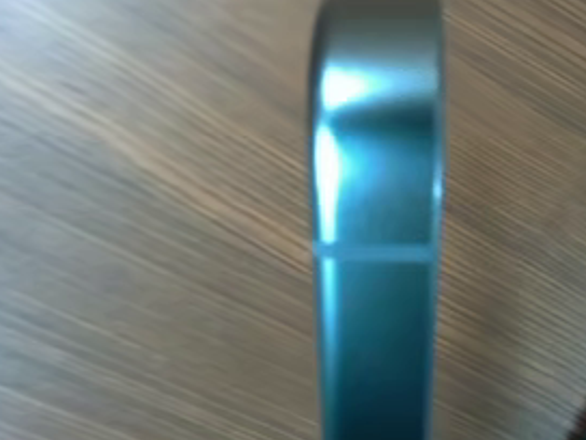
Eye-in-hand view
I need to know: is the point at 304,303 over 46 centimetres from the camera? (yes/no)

no

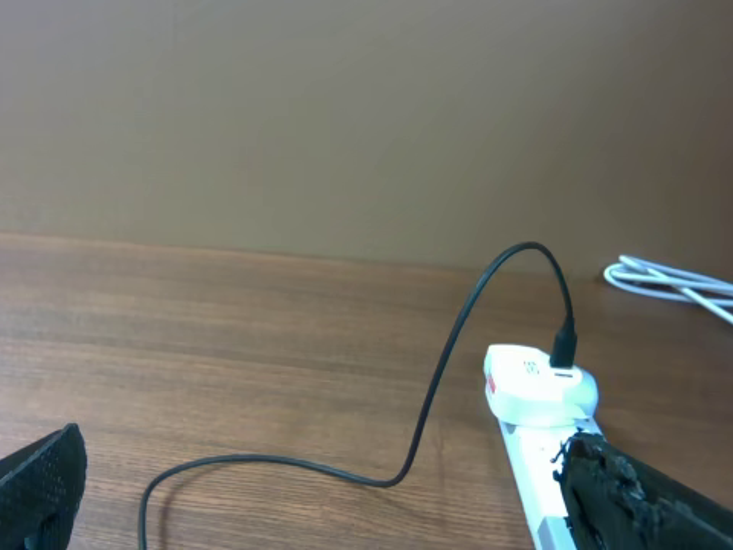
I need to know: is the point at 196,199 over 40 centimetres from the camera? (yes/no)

yes

